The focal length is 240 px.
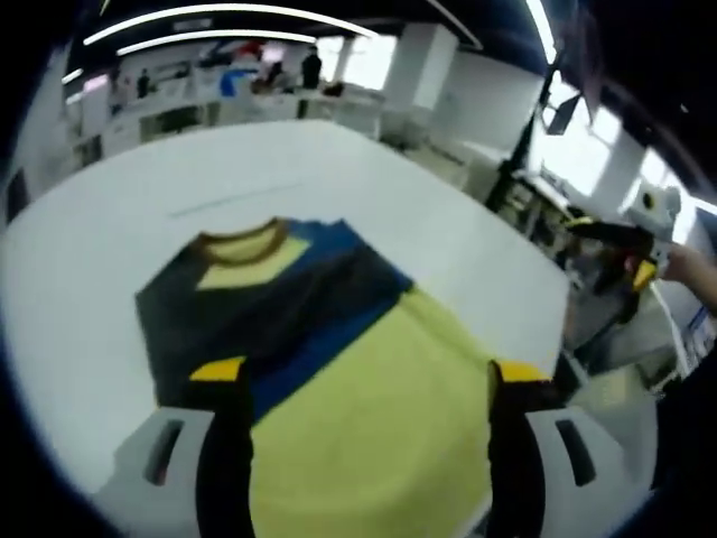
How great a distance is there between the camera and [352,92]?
7.523 feet

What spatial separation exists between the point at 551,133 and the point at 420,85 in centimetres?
290.7

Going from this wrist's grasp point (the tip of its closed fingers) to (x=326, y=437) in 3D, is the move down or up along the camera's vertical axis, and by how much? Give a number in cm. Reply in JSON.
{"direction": "down", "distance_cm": 9.5}

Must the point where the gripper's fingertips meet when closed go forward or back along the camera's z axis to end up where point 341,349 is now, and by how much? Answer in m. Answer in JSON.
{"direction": "forward", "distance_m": 0.101}

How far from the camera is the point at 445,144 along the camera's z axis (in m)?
4.263

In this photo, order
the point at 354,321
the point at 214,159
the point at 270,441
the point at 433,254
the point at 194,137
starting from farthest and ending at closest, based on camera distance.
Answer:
the point at 194,137 > the point at 214,159 > the point at 433,254 > the point at 354,321 > the point at 270,441

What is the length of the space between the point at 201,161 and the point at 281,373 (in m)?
0.550

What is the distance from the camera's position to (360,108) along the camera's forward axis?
2.155 metres

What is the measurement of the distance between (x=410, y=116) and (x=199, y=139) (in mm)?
3373

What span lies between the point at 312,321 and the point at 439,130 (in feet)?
16.622

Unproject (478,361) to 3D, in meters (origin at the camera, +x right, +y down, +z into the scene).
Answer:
(0.134, 0.120, 0.249)

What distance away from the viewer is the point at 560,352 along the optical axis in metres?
0.289

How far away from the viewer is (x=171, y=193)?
335mm

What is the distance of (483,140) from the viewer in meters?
3.728

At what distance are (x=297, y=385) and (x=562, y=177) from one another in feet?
13.454

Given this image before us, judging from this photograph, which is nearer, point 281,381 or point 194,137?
point 281,381

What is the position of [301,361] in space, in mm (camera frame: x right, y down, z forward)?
(-61, 92, 203)

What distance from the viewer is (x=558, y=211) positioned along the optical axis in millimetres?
528

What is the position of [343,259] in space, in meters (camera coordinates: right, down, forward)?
(-0.032, -0.004, 0.314)

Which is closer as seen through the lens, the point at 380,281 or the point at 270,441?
the point at 270,441

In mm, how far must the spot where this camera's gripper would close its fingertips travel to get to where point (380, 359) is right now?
117

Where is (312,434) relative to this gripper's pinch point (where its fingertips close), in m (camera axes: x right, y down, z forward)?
(-0.044, 0.092, 0.032)

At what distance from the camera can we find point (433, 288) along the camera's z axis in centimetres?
33.0

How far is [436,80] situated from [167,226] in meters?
4.554

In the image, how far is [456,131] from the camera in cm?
399.5

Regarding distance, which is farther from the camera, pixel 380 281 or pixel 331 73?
pixel 331 73

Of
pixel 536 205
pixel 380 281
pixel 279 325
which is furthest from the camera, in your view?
pixel 536 205
